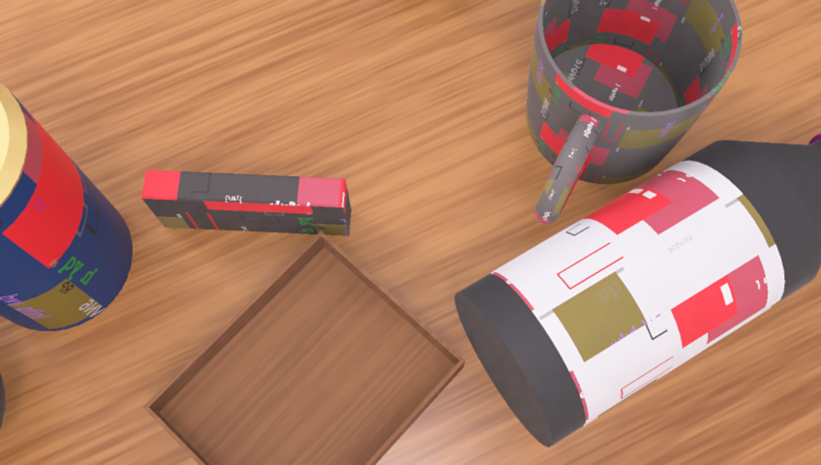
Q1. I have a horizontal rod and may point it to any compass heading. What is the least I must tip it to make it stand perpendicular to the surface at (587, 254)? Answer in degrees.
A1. 62 degrees

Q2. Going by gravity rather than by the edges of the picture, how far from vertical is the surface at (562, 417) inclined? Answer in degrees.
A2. 35 degrees

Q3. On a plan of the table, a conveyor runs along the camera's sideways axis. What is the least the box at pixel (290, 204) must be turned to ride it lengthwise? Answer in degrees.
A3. 3 degrees

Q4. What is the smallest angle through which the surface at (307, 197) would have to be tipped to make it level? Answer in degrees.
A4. 0 degrees

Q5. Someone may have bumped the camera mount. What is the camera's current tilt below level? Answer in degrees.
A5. 71 degrees

